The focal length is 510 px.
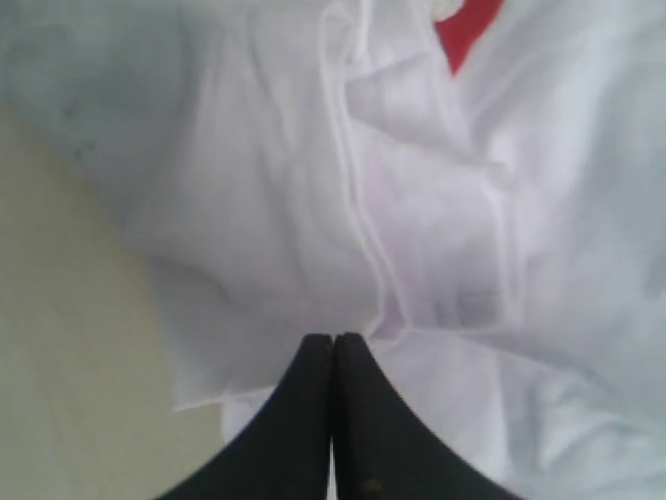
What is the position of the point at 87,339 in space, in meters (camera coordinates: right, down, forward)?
(-0.104, 0.046, 0.220)

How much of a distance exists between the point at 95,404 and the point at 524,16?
21.1cm

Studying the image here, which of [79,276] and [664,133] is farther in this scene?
[79,276]

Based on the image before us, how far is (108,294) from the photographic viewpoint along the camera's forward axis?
22.1 centimetres

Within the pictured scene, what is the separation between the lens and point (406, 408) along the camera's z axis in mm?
85

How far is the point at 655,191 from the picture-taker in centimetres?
13.2

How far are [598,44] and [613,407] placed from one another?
0.317ft

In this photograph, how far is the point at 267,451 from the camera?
71 millimetres

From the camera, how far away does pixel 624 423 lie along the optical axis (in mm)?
124

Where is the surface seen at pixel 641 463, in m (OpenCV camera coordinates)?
(0.071, 0.053, 0.118)

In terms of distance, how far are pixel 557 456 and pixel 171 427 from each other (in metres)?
0.13

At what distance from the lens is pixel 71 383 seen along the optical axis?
218 millimetres

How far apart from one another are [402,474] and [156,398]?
0.15 m

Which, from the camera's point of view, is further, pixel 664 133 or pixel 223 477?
pixel 664 133

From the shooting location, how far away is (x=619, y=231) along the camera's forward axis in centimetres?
13.5

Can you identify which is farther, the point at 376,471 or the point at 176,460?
the point at 176,460

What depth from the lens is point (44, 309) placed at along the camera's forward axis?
0.24 m

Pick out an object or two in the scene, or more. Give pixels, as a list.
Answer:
- hem [359, 207]
